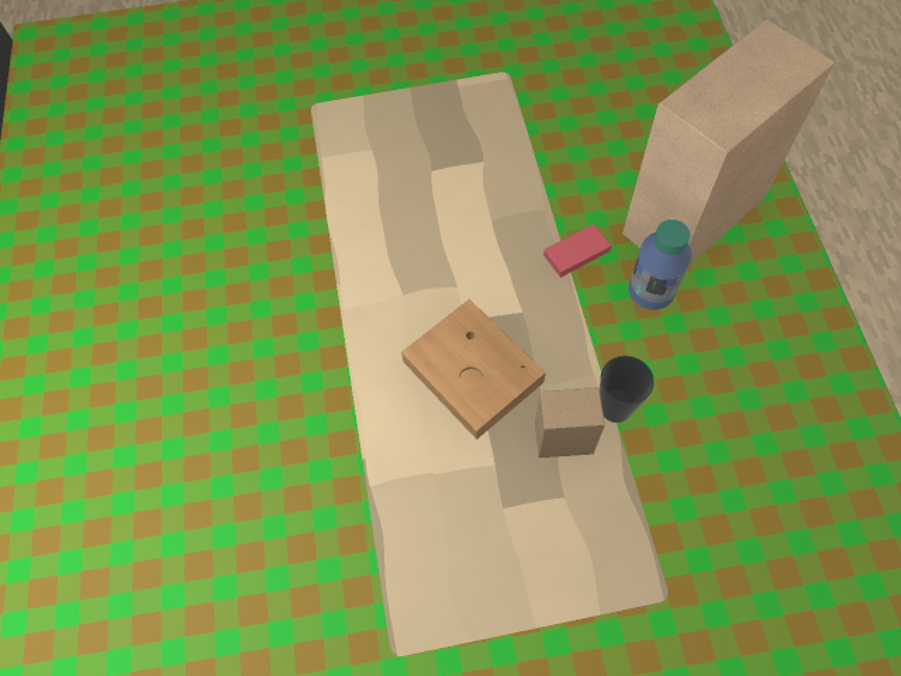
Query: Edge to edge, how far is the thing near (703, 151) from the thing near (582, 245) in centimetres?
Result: approximately 2.4 centimeters
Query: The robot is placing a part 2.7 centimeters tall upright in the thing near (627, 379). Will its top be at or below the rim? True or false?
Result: true
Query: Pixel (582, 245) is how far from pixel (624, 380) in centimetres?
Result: approximately 16.0 centimeters
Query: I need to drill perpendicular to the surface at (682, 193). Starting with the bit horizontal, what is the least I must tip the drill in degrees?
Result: approximately 0 deg
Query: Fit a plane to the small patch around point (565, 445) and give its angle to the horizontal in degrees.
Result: approximately 90 deg
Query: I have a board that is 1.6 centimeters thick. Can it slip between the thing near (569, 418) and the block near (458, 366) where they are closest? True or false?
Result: true
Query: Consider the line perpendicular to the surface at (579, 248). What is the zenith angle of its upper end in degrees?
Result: approximately 0 deg
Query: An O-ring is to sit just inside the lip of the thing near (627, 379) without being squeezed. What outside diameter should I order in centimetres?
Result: approximately 4.3 centimeters
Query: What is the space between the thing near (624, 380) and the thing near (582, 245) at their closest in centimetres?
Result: approximately 13.2 centimeters
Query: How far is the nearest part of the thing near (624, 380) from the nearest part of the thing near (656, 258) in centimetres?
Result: approximately 9.1 centimeters
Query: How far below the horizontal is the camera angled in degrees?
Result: approximately 63 deg
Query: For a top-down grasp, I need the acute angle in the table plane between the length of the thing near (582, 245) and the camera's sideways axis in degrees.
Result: approximately 30 deg
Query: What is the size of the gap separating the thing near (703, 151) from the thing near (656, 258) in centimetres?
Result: approximately 0.5 centimeters
